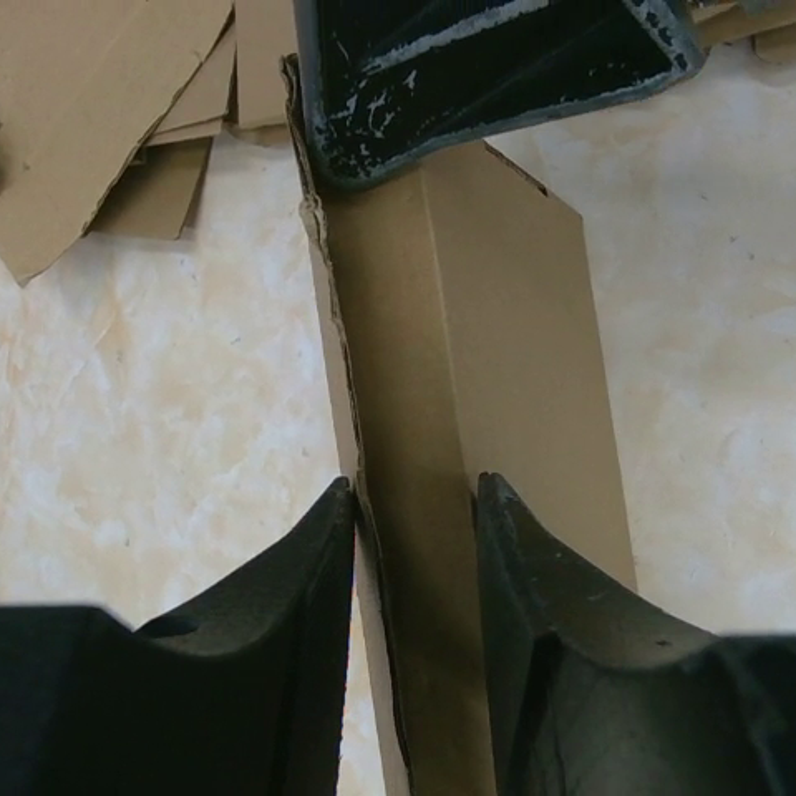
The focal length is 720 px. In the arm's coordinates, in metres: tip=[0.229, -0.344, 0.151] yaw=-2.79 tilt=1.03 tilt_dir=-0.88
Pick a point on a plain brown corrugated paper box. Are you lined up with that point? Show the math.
Plain brown corrugated paper box: pixel (451, 269)
Going straight down, the gripper lands at: (421, 491)
Offset right in the picture ≈ 0.005 m
Offset up in the picture ≈ 0.047 m
Picture right, in the arm's axes = (cos(yaw), sin(yaw)) = (cos(-2.79), sin(-2.79)) = (-0.939, -0.344)
Picture up, in the arm's axes = (-sin(yaw), cos(yaw)) = (0.344, -0.939)
Move = offset right × picture right + offset up × picture up = 0.005 × (-0.939, -0.344) + 0.047 × (0.344, -0.939) = (0.011, -0.046) m
Target = tip + move = (0.229, -0.344) + (0.011, -0.046) = (0.240, -0.390) m
Distance to move = √(0.011² + (-0.046)²) = 0.047 m
Lined up (within 0.02 m)? 0.047 ≥ 0.02, so no
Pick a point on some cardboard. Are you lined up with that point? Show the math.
Cardboard: pixel (783, 42)
Going straight down, the gripper lands at: (421, 491)
Offset right in the picture ≈ 0.067 m
Offset up in the picture ≈ 0.142 m
Picture right, in the arm's axes = (cos(yaw), sin(yaw)) = (cos(-2.79), sin(-2.79)) = (-0.939, -0.344)
Picture up, in the arm's axes = (-sin(yaw), cos(yaw)) = (0.344, -0.939)
Move = offset right × picture right + offset up × picture up = 0.067 × (-0.939, -0.344) + 0.142 × (0.344, -0.939) = (-0.014, -0.156) m
Target = tip + move = (0.229, -0.344) + (-0.014, -0.156) = (0.215, -0.500) m
Distance to move = √((-0.014)² + (-0.156)²) = 0.157 m
Lined up (within 0.02 m)? 0.157 ≥ 0.02, so no
